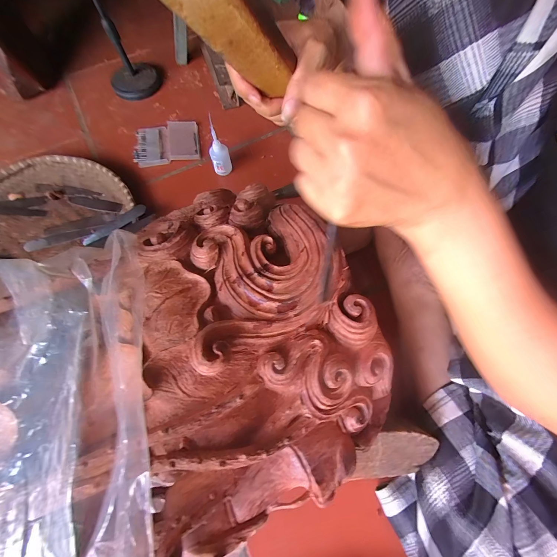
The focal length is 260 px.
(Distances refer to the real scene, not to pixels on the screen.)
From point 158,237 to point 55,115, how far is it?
593 millimetres

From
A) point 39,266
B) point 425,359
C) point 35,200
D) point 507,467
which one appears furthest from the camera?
point 35,200

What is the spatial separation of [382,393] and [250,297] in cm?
15.7

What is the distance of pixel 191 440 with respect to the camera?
184 mm

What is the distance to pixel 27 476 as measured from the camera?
154 millimetres

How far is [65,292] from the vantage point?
0.220m

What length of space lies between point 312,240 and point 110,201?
1.523 feet

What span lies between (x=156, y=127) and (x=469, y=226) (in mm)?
621

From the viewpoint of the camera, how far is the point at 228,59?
0.198m

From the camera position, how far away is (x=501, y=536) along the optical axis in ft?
0.750

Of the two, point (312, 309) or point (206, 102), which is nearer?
point (312, 309)

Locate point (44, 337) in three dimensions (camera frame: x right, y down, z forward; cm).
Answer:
(-17.2, 4.3, 19.1)

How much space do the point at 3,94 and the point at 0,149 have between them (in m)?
0.135

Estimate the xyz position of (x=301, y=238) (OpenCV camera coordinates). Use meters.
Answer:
(0.021, -0.038, 0.243)

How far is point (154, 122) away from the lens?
593 mm

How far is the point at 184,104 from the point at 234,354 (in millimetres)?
638

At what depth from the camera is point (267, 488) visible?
0.198 m

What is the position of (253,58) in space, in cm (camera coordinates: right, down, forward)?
(-2.0, -17.0, 20.1)

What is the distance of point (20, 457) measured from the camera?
16.0 cm

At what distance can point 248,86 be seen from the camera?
22.9 cm

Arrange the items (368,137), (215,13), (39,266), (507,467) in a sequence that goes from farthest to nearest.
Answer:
(507,467), (39,266), (215,13), (368,137)

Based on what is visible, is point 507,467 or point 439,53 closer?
point 439,53

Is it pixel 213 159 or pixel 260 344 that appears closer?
pixel 260 344
